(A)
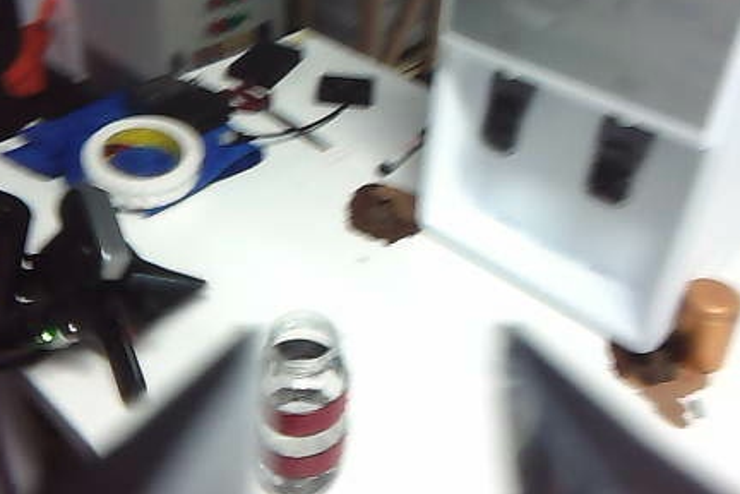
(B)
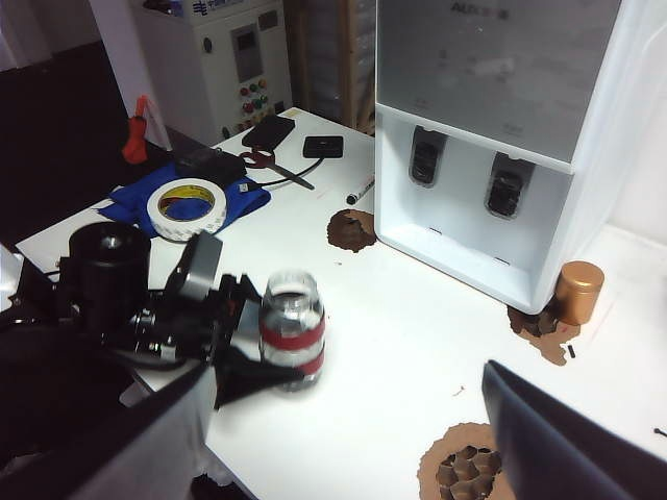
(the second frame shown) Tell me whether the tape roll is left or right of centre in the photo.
Left
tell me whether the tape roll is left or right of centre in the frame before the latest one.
Left
